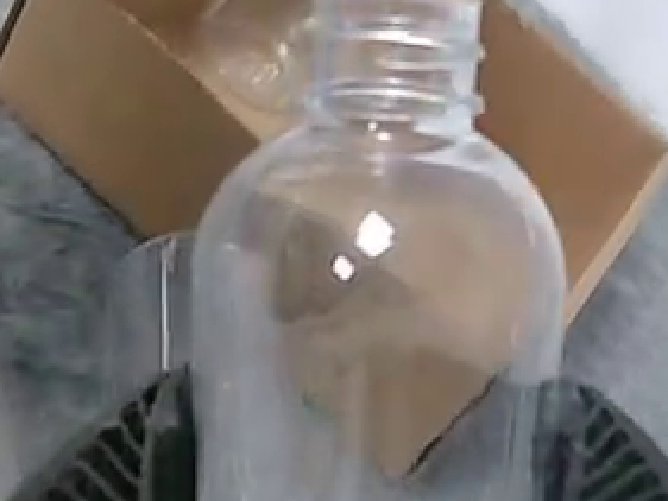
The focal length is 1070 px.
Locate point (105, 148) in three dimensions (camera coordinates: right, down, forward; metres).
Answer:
(-0.056, -0.025, 0.265)

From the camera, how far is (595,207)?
365mm

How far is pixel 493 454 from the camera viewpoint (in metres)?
0.121

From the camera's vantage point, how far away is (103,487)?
10.7 cm

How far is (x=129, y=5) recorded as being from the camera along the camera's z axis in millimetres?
299

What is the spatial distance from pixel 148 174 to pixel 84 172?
2.1 centimetres

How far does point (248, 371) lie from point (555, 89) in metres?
0.259

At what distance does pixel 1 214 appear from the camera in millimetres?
256

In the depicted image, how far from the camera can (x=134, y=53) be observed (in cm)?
24.6

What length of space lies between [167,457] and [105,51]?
0.506 feet

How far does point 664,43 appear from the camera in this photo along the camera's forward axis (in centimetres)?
46.1

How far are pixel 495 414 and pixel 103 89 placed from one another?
0.165 meters

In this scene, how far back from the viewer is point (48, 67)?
10.34 inches

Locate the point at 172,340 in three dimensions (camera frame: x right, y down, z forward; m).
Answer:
(-0.038, 0.021, 0.258)

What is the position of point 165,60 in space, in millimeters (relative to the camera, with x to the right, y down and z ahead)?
(-38, -43, 243)

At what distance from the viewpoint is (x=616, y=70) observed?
47.7cm
